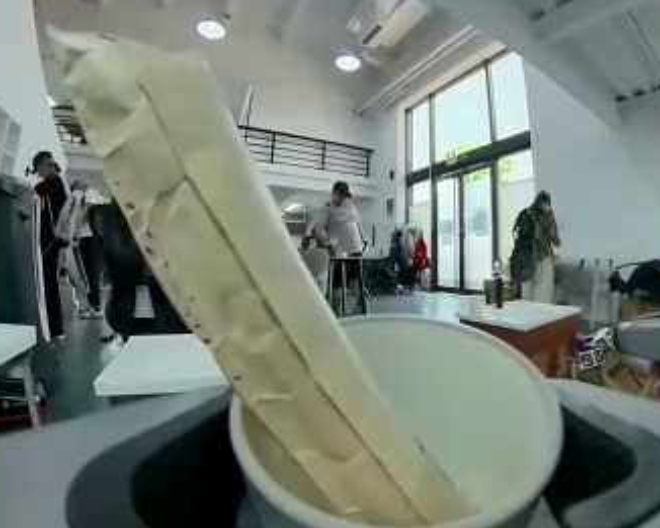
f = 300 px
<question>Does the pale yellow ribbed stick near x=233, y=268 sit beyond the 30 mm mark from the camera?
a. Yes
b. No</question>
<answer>a.</answer>
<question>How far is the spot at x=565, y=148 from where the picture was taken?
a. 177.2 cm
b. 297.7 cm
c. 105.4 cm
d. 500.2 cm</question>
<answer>b.</answer>
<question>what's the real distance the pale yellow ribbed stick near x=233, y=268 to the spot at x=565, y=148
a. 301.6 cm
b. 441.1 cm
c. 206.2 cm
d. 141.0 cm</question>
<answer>b.</answer>
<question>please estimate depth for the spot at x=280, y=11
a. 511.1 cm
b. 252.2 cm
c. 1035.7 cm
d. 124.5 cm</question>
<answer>a.</answer>
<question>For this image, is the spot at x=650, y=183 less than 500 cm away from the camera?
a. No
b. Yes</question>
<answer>b.</answer>
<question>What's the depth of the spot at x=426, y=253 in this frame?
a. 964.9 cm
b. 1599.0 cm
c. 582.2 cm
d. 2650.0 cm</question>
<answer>c.</answer>
